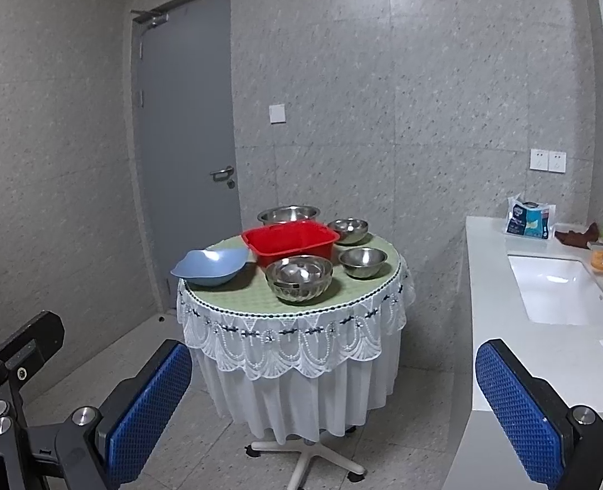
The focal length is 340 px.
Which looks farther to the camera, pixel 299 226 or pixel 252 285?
pixel 299 226

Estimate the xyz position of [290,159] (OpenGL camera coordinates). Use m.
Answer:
(-0.056, 0.403, -1.589)

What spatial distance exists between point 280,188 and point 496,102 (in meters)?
1.069

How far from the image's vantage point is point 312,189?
1.597 m

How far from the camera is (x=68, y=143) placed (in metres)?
1.578

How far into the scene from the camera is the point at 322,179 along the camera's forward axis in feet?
5.112

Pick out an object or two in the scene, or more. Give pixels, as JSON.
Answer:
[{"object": "red basin", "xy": [289, 241]}]

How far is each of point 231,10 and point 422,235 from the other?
4.862ft

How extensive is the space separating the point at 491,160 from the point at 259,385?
121.6 cm

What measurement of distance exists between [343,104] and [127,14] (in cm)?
165.4

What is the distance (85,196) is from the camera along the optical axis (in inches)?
69.04

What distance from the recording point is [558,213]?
116.7 cm

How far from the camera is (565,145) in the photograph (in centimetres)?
106.5

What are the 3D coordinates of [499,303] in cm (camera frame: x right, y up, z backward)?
(47.8, -14.5, -72.7)

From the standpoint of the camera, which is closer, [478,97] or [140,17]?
[478,97]

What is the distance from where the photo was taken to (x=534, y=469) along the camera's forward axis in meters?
0.062

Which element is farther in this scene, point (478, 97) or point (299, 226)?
point (478, 97)

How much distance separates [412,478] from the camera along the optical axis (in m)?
1.049
